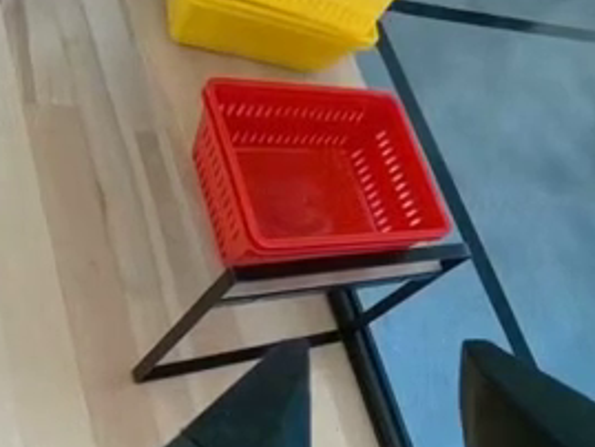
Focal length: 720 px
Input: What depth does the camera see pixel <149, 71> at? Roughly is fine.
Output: The camera is 50 cm from pixel <149, 71>.
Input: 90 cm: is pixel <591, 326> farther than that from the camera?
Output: Yep.
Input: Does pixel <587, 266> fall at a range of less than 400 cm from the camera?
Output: Yep.
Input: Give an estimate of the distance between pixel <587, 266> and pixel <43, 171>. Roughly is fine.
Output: I get 214 cm.
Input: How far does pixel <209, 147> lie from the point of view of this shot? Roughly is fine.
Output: 44 cm from the camera.
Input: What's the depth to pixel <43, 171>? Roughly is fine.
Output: The camera is 59 cm from pixel <43, 171>.
